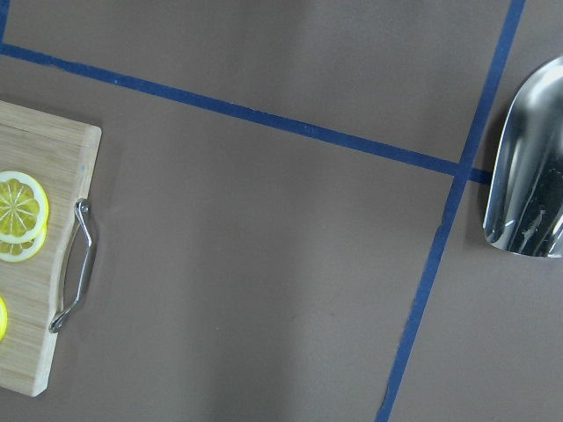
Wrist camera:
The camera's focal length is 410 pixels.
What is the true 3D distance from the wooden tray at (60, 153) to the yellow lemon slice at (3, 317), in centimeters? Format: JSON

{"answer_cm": 14.7}

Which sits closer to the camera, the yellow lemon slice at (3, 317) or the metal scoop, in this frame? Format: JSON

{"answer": "metal scoop"}

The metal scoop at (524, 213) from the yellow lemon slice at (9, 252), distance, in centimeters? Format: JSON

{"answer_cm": 40.3}

